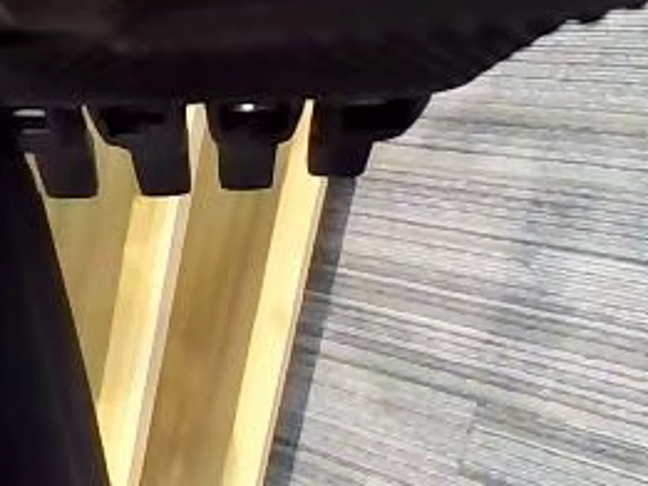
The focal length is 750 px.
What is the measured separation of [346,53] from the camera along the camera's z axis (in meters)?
0.06

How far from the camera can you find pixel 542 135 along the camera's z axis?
23.95 inches

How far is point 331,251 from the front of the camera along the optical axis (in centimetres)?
67.2

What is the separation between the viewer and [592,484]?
58.4cm

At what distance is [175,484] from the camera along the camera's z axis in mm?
554

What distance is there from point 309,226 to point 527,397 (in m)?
0.21

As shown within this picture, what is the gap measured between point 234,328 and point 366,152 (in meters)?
0.44

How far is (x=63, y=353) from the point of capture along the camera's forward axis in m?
0.06

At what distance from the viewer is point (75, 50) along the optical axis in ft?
0.18

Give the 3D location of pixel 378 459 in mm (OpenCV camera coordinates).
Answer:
(46, 184, 647)

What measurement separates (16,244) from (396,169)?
60.7 centimetres

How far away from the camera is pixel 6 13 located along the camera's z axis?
49 millimetres

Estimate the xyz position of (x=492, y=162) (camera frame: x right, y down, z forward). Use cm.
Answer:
(12.6, -6.1, 62.2)

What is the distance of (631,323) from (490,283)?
97 millimetres

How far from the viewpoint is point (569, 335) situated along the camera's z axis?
59.5 centimetres

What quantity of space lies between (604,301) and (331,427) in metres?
0.24

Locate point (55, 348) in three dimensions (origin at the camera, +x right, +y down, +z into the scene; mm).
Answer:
(-22, 8, 58)

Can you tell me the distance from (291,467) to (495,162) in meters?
0.31
